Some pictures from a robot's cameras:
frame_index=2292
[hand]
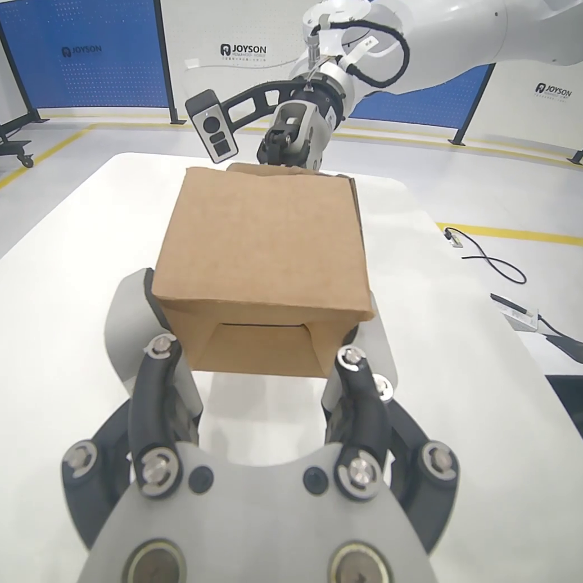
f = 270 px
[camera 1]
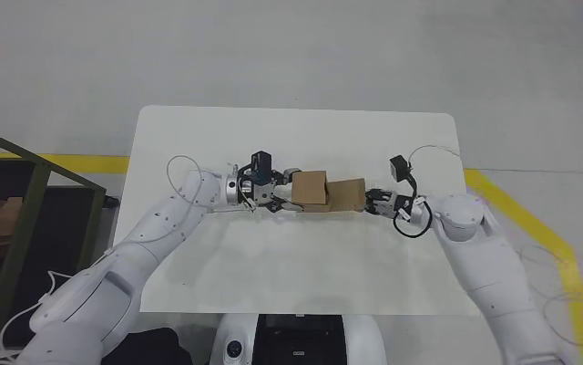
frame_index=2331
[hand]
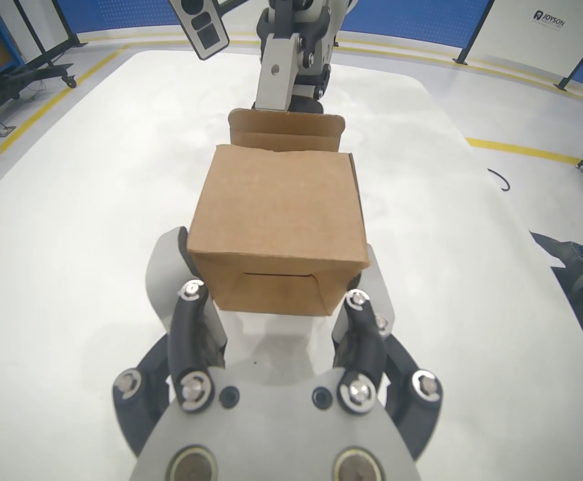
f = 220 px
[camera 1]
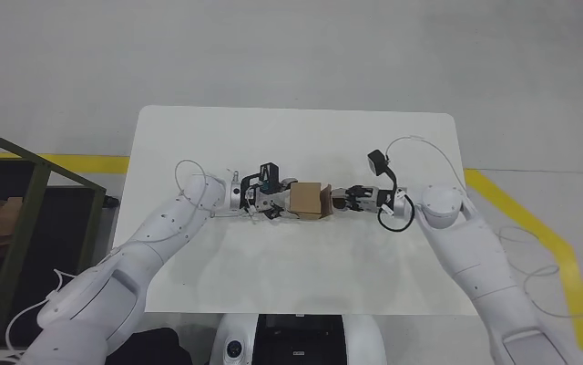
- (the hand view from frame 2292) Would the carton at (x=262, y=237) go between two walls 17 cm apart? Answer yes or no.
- yes
